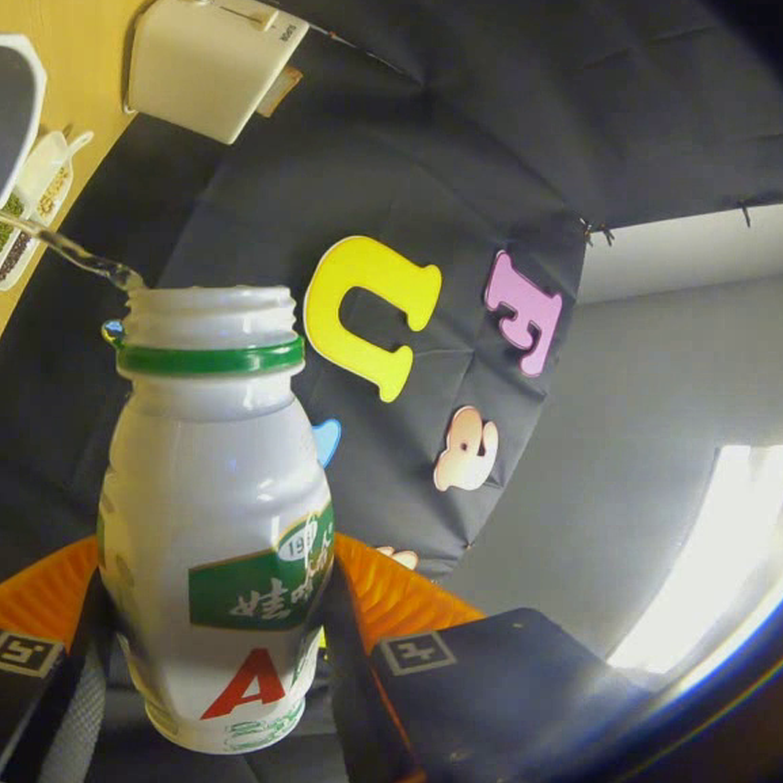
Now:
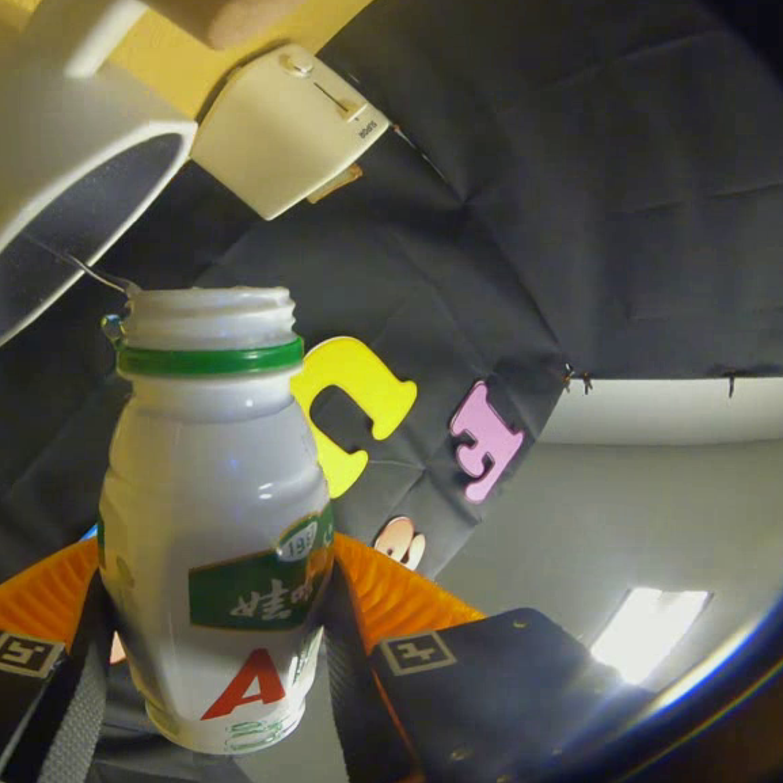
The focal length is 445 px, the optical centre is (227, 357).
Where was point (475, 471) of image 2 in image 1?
[524, 343]
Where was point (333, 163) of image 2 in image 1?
[267, 72]
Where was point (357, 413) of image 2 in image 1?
[388, 308]
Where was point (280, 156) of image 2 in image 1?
[214, 81]
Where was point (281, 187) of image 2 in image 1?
[229, 109]
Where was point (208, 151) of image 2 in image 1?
[147, 98]
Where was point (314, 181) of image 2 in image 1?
[256, 93]
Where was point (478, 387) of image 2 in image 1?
[500, 257]
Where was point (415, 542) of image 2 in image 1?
[487, 430]
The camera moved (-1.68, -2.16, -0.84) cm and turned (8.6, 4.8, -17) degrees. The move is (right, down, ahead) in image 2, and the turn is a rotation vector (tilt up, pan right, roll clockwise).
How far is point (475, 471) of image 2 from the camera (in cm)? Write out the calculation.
Same point in image 1: (524, 343)
Lens distortion: too large to triangulate
Depth by eye ≈ 120.2 cm
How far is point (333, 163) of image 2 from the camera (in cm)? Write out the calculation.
Same point in image 1: (267, 72)
Lens distortion: too large to triangulate
Depth by eye ≈ 40.9 cm
